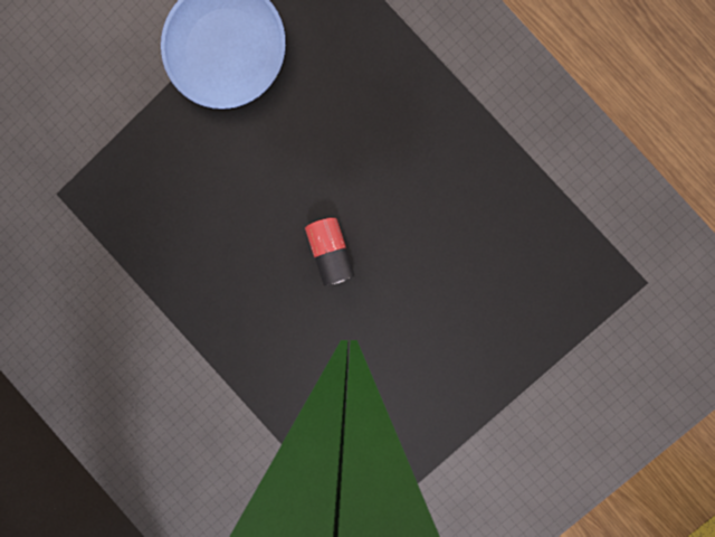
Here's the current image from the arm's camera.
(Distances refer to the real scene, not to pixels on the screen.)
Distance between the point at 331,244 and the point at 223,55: 23.8 centimeters
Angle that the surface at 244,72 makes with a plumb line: 90 degrees
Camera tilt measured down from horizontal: 88 degrees
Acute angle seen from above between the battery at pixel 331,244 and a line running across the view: 72 degrees
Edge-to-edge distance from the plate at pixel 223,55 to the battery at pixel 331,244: 14.6 centimeters
